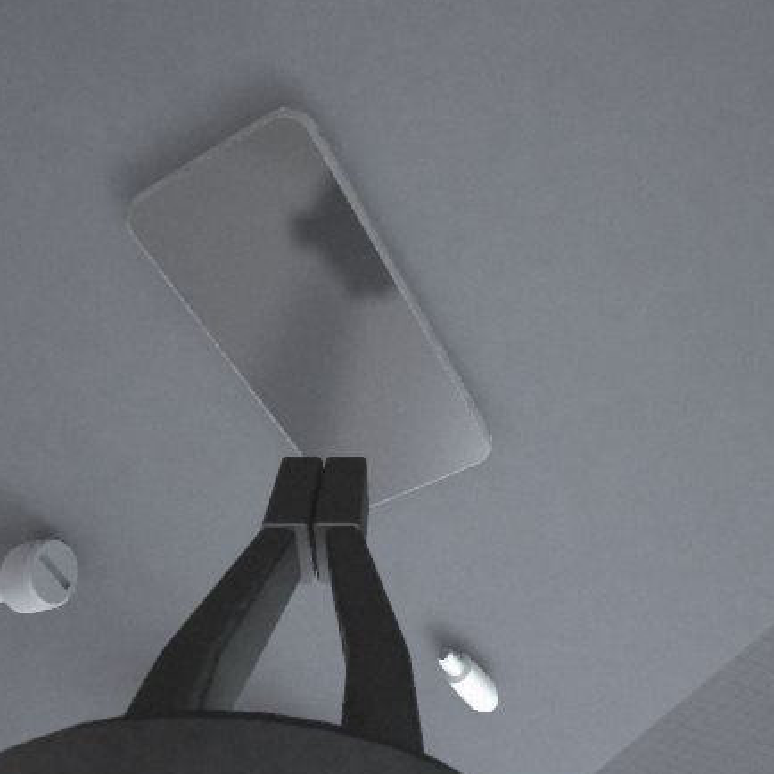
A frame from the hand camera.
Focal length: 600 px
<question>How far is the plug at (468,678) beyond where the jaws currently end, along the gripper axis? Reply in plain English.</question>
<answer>Along the gripper's pointing direction, the plug at (468,678) lies ahead of the fingertips by 7.0 cm.</answer>
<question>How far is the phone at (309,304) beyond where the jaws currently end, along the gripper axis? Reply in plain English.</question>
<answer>Along the gripper's pointing direction, the phone at (309,304) lies ahead of the fingertips by 7.3 cm.</answer>
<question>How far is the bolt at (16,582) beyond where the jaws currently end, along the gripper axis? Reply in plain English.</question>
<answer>Along the gripper's pointing direction, the bolt at (16,582) lies ahead of the fingertips by 5.7 cm.</answer>
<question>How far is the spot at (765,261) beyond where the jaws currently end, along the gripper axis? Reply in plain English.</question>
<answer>Along the gripper's pointing direction, the spot at (765,261) lies ahead of the fingertips by 8.0 cm.</answer>
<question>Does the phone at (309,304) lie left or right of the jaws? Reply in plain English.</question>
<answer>In the photo, the phone at (309,304) is found to the left of the gripper.</answer>
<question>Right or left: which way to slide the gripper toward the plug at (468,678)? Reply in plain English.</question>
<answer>To center on the plug at (468,678), the arm must translate right.</answer>
